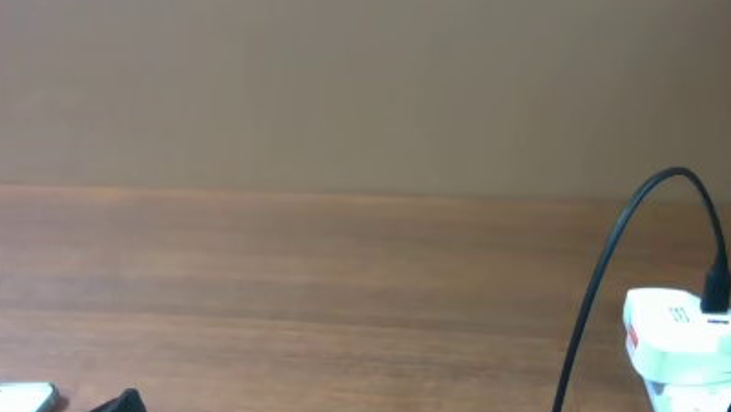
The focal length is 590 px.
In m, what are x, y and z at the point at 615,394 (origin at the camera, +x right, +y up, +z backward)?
(0.156, -0.118, -0.352)

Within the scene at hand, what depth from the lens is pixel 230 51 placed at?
60.9 cm

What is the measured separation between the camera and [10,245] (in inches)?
22.74

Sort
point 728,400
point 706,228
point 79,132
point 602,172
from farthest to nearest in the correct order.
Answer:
point 79,132 > point 602,172 > point 706,228 > point 728,400

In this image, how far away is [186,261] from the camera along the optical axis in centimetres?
53.3

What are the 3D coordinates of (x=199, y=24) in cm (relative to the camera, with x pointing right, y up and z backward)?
(-16.0, 17.8, -60.2)

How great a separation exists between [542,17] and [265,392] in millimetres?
410

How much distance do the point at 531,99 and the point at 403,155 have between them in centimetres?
14.4

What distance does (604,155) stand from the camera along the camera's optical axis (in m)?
0.592

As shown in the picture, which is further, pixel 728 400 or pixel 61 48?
pixel 61 48

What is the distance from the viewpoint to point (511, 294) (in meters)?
0.460

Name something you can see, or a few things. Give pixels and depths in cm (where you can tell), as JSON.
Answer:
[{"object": "cable", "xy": [576, 334]}, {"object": "socket", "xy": [686, 339], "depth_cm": 31.2}]

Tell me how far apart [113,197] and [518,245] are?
0.431 meters

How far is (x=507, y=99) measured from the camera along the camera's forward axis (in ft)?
1.914

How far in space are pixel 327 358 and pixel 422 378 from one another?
0.218 ft

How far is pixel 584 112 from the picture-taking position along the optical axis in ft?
1.890

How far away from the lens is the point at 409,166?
63.2 centimetres

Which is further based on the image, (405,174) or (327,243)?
(405,174)
